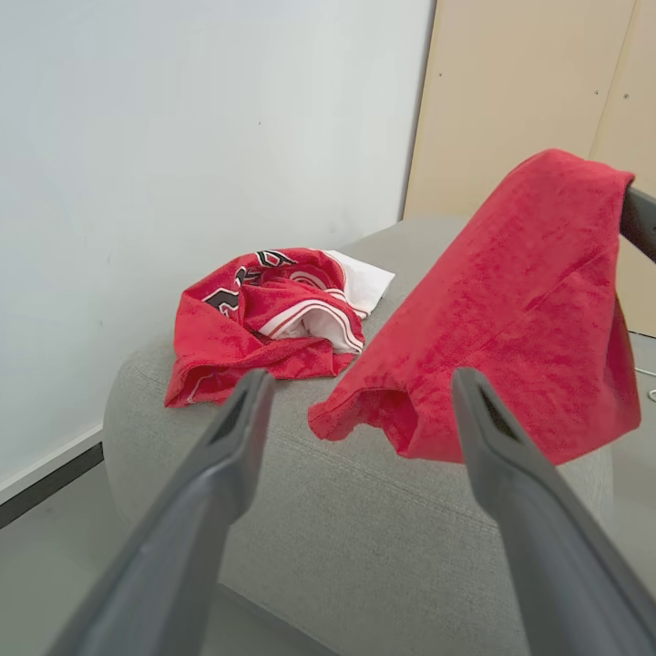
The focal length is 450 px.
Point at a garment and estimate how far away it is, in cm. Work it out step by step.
Location: (271, 315)
Endpoints: (258, 252), (288, 378)
Span in pixels = sqrt((288 - 258)^2 + (378 - 252)^2) = 130 px
True span: about 13.8 cm
Depth = focal length * true span / span in pixels = 450 * 13.8 / 130 = 47.8 cm
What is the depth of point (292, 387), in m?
0.46
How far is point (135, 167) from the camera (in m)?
0.67
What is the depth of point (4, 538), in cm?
62.9
